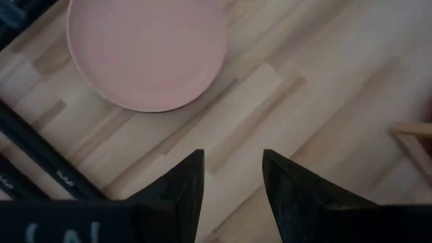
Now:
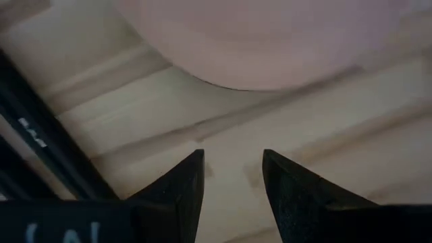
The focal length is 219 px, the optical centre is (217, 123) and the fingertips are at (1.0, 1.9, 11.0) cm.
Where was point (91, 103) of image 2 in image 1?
[95, 152]
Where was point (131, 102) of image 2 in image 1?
[118, 143]
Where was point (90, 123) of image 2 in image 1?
[97, 166]
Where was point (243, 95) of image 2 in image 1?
[179, 117]
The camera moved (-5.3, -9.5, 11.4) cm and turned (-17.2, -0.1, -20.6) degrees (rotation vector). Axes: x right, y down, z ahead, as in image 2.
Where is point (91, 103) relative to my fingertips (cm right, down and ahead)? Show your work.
Match in image 1: (95, 152)
Lens distortion: small
With the camera's turn undone = (95, 152) rotated by (17.2, 0.1, 20.6) degrees = (101, 40)
Shift in y = 40 - 103 = -63 px
Pixels from centre = 40 - 123 = -83 px
Depth = (focal length * move down - pixels from centre * move ahead) / shift = (219 * (-9.5) - (-83) * 11.4) / (-63) = (-2080.5 - (-946.2)) / (-63) = -1134.3 / (-63) = 18.0 cm
Right of the camera = (x - centre x) * depth / focal length = (91 - 217) * 18.0 / 219 = -10.4 cm
Down from the camera = (y - centre y) * depth / focal length = (103 - 123) * 18.0 / 219 = -1.6 cm
Offset = (right, down, depth) - fingertips = (-10.4, -1.6, 18.0) - (1.0, 1.9, 11.0) = (-11.4, -3.5, 7.0) cm
Between the fingers? no
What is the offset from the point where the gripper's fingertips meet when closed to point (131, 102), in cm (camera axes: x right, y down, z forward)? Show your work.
Match in image 1: (118, 143)
Lens distortion: small
With the camera's turn undone = (118, 143) rotated by (17.2, 0.1, 20.6) degrees = (126, 40)
Shift in y = 40 - 102 = -62 px
Pixels from centre = 40 - 123 = -83 px
Depth = (focal length * move down - pixels from centre * move ahead) / shift = (219 * (-9.5) - (-83) * 11.4) / (-62) = (-2080.5 - (-946.2)) / (-62) = -1134.3 / (-62) = 18.3 cm
Right of the camera = (x - centre x) * depth / focal length = (131 - 217) * 18.3 / 219 = -7.2 cm
Down from the camera = (y - centre y) * depth / focal length = (102 - 123) * 18.3 / 219 = -1.8 cm
Offset = (right, down, depth) - fingertips = (-7.2, -1.8, 18.3) - (1.0, 1.9, 11.0) = (-8.2, -3.7, 7.3) cm
Between the fingers? no
